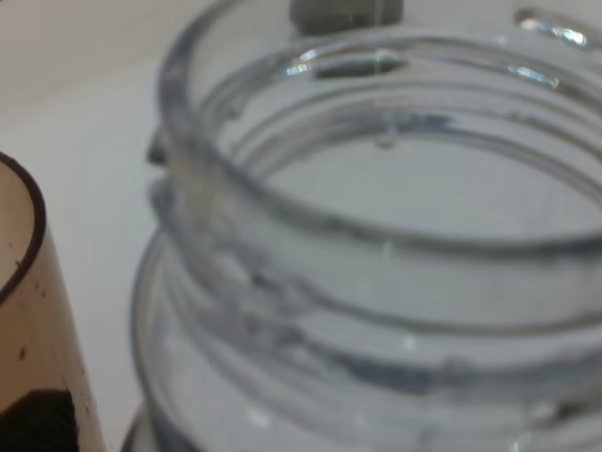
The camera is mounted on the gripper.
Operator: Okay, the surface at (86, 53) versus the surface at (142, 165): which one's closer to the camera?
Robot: surface at (142, 165)
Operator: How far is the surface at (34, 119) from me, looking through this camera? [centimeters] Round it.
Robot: 31
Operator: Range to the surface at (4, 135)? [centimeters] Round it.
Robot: 31
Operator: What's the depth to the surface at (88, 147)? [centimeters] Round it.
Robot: 30
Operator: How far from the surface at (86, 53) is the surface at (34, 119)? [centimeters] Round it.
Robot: 6
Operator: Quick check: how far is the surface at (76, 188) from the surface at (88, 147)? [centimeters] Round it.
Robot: 3
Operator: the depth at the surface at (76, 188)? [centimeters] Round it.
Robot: 28
